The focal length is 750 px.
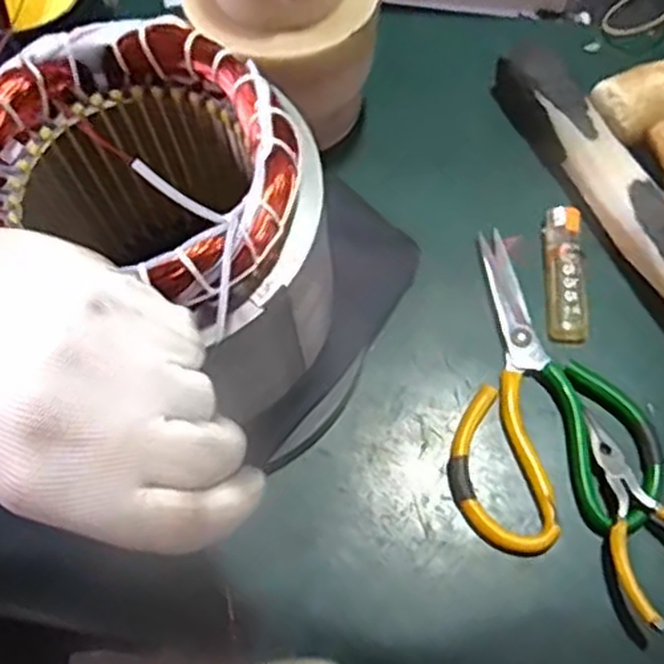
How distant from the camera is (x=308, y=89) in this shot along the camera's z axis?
0.440m

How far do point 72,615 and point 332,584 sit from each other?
0.453 ft

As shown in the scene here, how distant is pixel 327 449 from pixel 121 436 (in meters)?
0.212

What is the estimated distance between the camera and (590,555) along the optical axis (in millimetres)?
396

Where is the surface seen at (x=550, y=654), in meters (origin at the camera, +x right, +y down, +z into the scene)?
(0.113, 0.167, 0.381)

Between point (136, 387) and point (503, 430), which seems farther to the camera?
point (503, 430)

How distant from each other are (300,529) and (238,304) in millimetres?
161

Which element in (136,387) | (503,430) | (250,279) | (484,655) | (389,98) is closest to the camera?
(136,387)

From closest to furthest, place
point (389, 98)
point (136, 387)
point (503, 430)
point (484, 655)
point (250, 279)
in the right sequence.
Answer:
point (136, 387), point (250, 279), point (484, 655), point (503, 430), point (389, 98)

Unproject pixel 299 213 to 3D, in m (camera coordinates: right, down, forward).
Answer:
(-0.014, -0.050, 0.319)

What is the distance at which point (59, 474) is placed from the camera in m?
0.224

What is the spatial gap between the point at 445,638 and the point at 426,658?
14 mm

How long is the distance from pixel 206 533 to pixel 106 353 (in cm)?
6.7

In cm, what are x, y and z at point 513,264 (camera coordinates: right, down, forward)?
(11.1, -4.1, 46.2)

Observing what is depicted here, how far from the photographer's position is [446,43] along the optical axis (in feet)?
1.802

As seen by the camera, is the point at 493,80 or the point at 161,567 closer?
the point at 161,567

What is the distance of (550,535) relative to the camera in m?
0.391

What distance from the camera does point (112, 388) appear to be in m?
0.231

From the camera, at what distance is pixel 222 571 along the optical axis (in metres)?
0.405

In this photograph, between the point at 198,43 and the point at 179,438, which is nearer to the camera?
the point at 179,438

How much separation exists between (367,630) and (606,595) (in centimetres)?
12.8

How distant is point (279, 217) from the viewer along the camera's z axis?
0.986 ft

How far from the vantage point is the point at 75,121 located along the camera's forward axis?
351mm
